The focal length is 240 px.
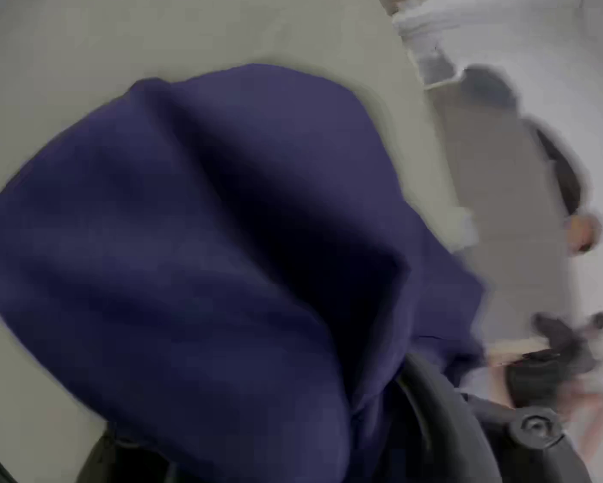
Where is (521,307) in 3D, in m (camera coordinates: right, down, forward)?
(0.618, 0.204, 0.490)

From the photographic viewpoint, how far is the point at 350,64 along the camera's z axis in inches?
11.38

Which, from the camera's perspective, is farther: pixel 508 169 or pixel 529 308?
pixel 508 169

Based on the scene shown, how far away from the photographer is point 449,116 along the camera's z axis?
31.06 inches

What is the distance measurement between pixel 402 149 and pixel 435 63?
2.977 metres

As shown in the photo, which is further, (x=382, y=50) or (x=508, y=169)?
(x=508, y=169)

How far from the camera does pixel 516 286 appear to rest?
0.517 metres

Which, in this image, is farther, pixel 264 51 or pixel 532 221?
pixel 532 221

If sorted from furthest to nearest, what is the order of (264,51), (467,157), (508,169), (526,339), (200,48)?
1. (467,157)
2. (508,169)
3. (526,339)
4. (264,51)
5. (200,48)

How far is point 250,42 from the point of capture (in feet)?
0.483

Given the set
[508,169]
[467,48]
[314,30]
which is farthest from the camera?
[467,48]

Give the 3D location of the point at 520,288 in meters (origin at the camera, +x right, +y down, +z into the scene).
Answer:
(0.624, 0.147, 0.507)

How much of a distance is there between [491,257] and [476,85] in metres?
0.687

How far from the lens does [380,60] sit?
1.413ft

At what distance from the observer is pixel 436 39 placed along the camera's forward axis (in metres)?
2.291

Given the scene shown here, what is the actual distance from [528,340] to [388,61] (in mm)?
874

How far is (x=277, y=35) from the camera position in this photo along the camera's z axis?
17.1 centimetres

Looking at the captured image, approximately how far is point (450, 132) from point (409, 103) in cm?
31.5

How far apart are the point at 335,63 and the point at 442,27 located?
3.743 meters

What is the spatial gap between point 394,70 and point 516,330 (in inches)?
32.76

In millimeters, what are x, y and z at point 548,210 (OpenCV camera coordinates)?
(757, -87, 484)

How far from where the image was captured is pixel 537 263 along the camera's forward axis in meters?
0.482

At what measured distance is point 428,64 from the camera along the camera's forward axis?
7.492 ft
